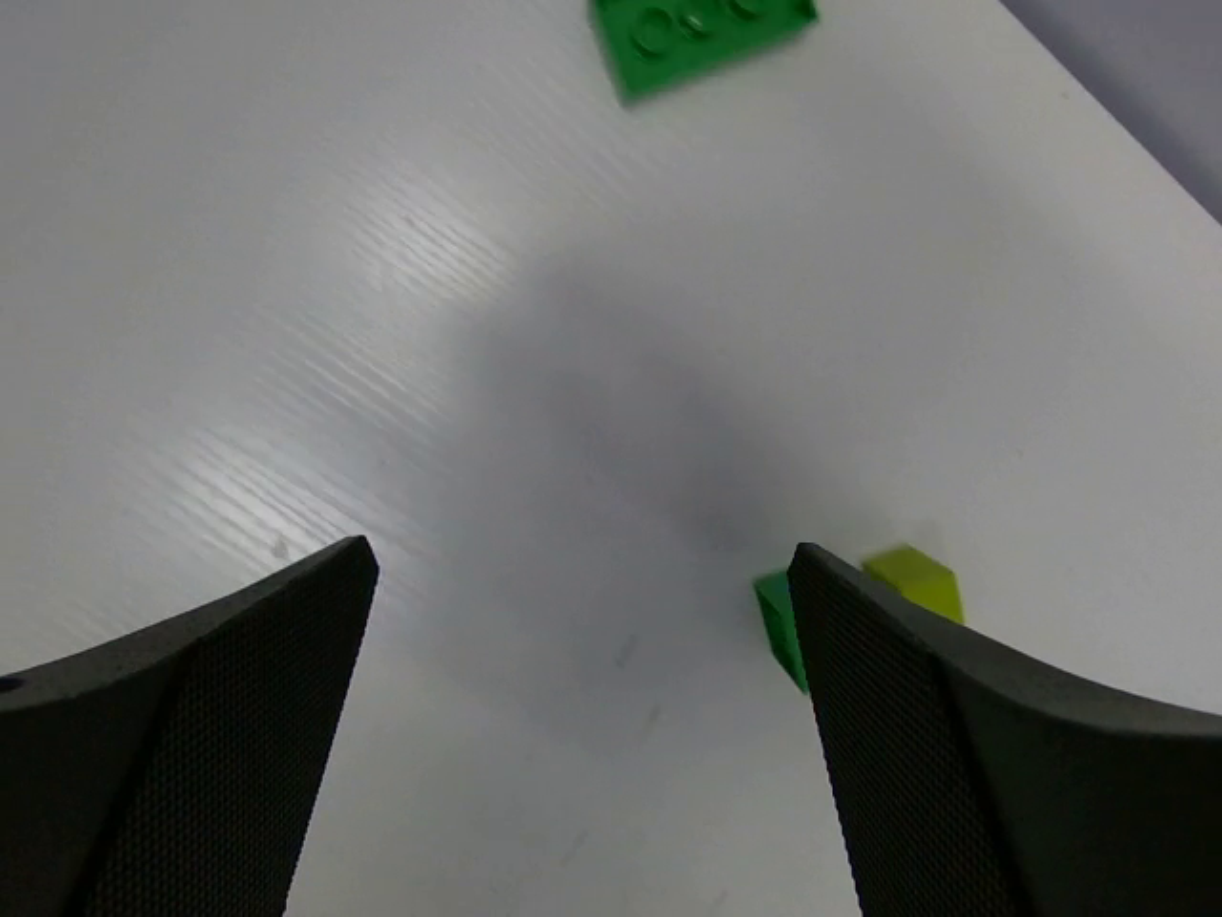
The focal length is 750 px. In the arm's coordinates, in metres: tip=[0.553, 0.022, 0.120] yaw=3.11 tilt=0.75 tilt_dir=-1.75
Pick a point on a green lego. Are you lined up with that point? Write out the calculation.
Green lego: at (659, 42)
Where the gripper would land if it went straight down: (549, 471)
Error right in the picture ≈ 0.033 m
Error up in the picture ≈ 0.133 m
Picture right, in the arm's axes = (cos(yaw), sin(yaw)) = (cos(3.11), sin(3.11)) = (-1.000, 0.032)
Picture up, in the arm's axes = (-sin(yaw), cos(yaw)) = (-0.032, -1.000)
Move = error right × picture right + error up × picture up = 0.033 × (-1.000, 0.032) + 0.133 × (-0.032, -1.000) = (-0.037, -0.132) m
Target = tip + move = (0.553, 0.022) + (-0.037, -0.132) = (0.516, -0.110) m
Distance to move = √((-0.037)² + (-0.132)²) = 0.137 m
Lined up (within 0.02 m)? 0.137 ≥ 0.02, so no
